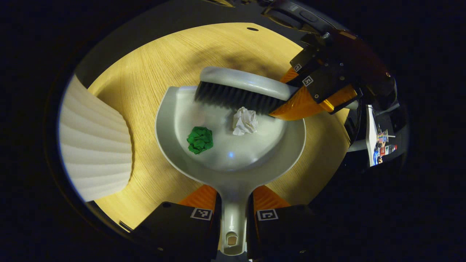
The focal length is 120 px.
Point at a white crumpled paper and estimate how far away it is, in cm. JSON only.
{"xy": [245, 121], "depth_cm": 15.8}
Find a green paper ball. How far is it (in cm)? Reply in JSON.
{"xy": [200, 140], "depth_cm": 14.9}
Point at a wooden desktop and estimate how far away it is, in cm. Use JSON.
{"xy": [152, 69], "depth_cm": 18.8}
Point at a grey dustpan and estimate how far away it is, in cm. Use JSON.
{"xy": [291, 145], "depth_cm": 15.1}
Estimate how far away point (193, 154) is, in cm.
15.3
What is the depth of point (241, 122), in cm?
15.8
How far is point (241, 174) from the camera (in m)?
0.14
